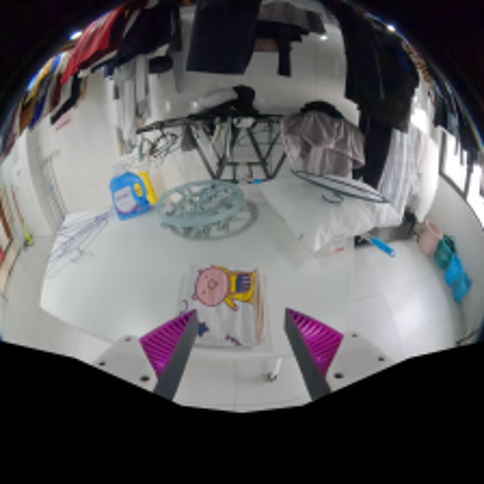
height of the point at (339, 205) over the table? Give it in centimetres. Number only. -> 13.9
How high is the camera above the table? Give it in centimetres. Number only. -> 36.6
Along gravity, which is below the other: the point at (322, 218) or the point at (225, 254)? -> point at (225, 254)
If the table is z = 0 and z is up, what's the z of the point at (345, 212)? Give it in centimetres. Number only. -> 12.6
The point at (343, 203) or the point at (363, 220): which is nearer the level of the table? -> point at (363, 220)
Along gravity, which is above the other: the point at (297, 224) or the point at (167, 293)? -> point at (297, 224)
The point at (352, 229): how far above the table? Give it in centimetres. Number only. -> 8.2
